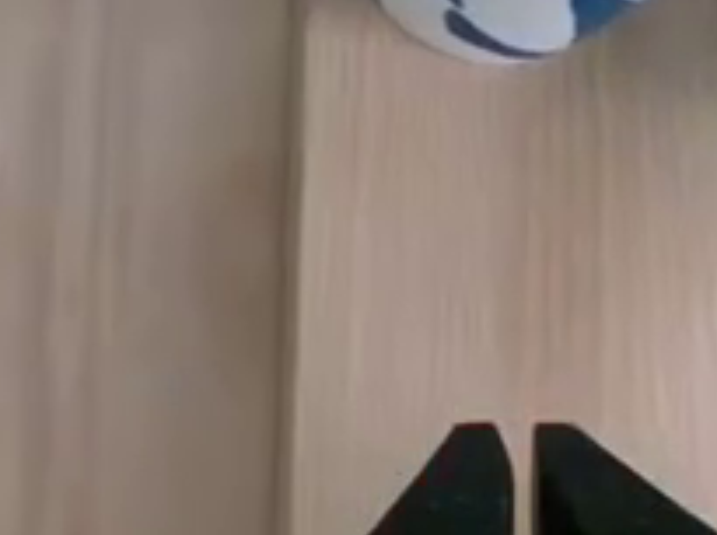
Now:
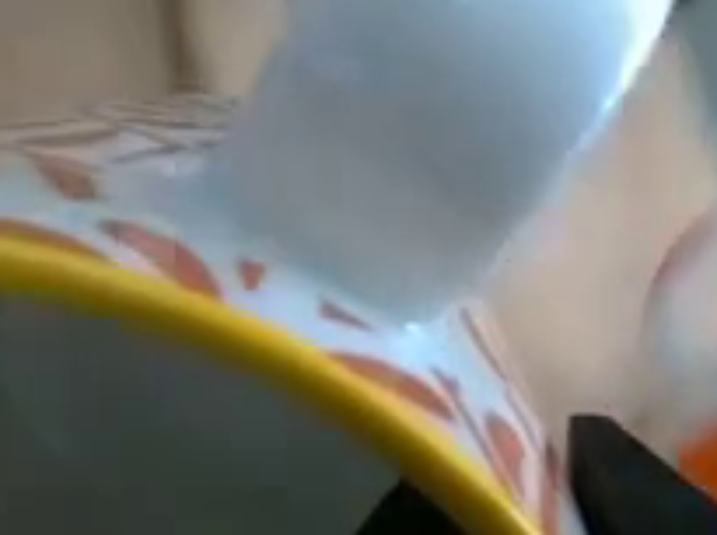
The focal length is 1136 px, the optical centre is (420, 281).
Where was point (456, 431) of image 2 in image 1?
moved
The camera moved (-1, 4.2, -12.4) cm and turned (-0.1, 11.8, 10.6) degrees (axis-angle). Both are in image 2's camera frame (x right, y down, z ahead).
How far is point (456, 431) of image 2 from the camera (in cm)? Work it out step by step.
In image 1: it moved, so can't triangulate
Estimated depth ≈ 7.1 cm
